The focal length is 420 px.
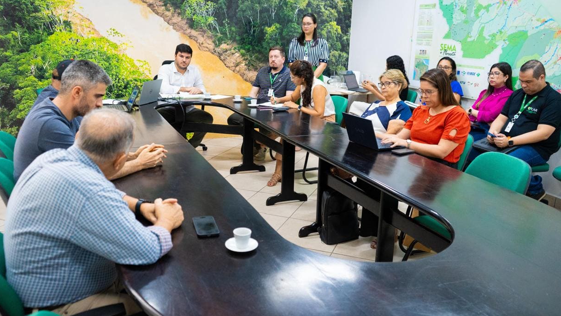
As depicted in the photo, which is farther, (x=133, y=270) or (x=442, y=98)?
(x=442, y=98)

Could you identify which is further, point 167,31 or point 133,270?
point 167,31

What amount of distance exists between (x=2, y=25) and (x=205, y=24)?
2449mm

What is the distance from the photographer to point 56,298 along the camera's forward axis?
4.53 feet

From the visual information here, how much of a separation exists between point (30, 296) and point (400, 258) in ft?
7.35

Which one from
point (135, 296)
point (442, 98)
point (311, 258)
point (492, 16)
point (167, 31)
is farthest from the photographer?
point (167, 31)

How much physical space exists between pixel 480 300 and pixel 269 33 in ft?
18.5

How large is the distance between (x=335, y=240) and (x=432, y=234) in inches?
45.5

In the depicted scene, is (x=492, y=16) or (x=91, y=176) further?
(x=492, y=16)

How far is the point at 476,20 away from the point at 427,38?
29.1 inches

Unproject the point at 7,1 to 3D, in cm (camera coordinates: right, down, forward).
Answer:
(-321, -184, 495)

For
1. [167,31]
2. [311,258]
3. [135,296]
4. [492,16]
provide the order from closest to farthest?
[135,296]
[311,258]
[492,16]
[167,31]

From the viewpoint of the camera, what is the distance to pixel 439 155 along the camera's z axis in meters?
2.71

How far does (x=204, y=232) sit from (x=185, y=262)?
0.62 ft

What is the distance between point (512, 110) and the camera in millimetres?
3744

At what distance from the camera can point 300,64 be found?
13.4ft

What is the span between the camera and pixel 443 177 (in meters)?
2.20

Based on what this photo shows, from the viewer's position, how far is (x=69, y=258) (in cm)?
136

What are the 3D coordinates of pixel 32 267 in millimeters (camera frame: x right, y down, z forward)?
(-781, 346, 1326)

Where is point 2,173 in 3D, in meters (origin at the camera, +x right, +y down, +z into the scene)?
(-1.22, 0.07, 1.85)

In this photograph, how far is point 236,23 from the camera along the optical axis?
6097mm

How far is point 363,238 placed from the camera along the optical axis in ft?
10.4

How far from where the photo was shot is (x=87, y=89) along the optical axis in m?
2.18
